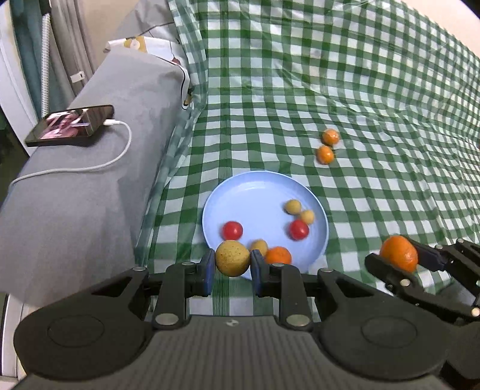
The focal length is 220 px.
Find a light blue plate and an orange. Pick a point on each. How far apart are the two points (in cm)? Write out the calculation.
Light blue plate: at (252, 198), depth ≈ 37.8 cm
Orange: at (397, 249), depth ≈ 13.8 cm
Offset in the image plane ≈ 10.7 cm
Depth offset = 37.8 - 13.8 = 24.0 cm
Total distance = √(offset in the image plane² + depth offset²) = √(10.7² + 24.0²) = 26.3 cm
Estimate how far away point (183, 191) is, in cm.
38.1
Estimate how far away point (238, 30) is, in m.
0.47
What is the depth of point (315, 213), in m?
0.35
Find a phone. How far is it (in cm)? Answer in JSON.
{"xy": [72, 126], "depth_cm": 23.6}
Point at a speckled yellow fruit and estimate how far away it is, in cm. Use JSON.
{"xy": [232, 256], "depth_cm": 13.6}
